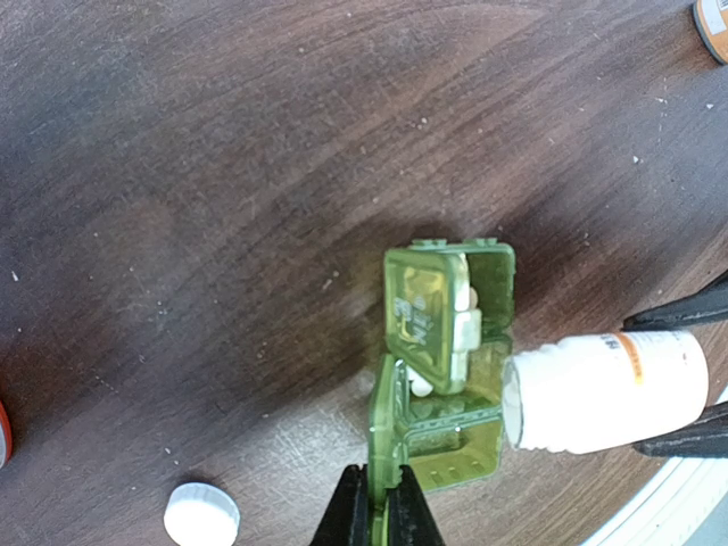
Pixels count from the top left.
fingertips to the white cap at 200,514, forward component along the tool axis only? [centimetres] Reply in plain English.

Approx. 0.7 cm.

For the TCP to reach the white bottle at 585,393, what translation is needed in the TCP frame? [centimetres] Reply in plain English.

Approximately 4.9 cm to the right, 3.0 cm up and 0.1 cm back.

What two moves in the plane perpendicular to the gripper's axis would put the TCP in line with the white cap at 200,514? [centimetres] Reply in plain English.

In gripper coordinates, pointing the fingers straight at the white cap at 200,514 calls for a shift of 6.6 cm to the left and 4.1 cm down.

